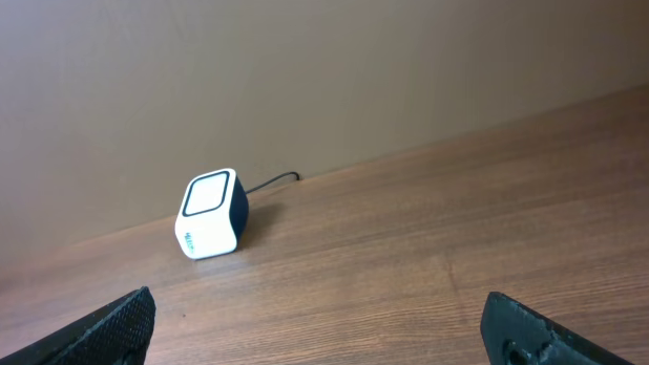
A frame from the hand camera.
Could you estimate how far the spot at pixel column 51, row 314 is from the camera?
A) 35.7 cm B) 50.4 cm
B
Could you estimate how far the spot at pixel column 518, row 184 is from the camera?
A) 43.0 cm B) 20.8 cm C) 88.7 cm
A
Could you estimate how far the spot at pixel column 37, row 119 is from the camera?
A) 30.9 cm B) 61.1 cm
B
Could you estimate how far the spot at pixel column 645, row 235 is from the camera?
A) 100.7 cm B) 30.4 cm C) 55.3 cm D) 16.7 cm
B
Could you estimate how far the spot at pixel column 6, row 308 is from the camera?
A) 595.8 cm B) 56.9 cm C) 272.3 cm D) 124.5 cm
B
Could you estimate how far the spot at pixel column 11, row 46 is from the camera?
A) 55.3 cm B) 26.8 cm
A
